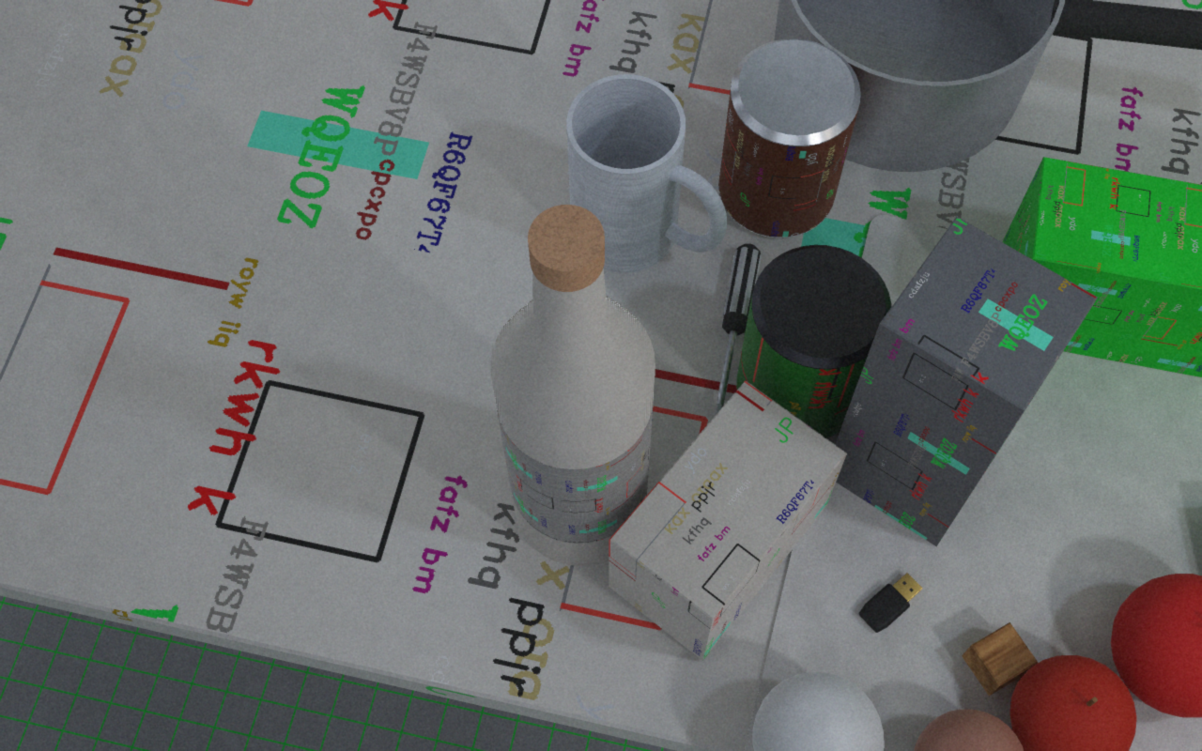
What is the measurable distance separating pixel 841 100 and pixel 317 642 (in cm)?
42.1

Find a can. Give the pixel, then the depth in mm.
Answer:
(812,331), 763 mm

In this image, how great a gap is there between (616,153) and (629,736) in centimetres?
34.8

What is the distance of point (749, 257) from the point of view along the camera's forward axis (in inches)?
35.13

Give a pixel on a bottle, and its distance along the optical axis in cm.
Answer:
(573, 395), 64.0 cm

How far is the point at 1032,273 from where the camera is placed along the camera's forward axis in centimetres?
68.1

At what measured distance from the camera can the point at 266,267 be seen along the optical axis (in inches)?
35.79

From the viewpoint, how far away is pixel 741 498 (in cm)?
75.1

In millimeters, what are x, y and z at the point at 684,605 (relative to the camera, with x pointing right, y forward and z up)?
(42, 741, -117)

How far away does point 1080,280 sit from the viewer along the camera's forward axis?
0.80 meters

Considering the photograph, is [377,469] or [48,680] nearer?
[377,469]

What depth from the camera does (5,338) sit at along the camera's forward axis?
2.917 ft

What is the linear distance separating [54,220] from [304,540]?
0.28 m

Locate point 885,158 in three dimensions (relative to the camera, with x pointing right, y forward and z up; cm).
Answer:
(17.9, 92.4, 13.7)

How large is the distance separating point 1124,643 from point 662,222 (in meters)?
0.35

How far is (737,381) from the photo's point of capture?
0.86m

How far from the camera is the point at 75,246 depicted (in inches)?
36.06

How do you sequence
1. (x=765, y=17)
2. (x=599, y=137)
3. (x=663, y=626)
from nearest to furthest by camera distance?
1. (x=663, y=626)
2. (x=599, y=137)
3. (x=765, y=17)

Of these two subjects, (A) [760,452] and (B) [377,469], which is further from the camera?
(B) [377,469]
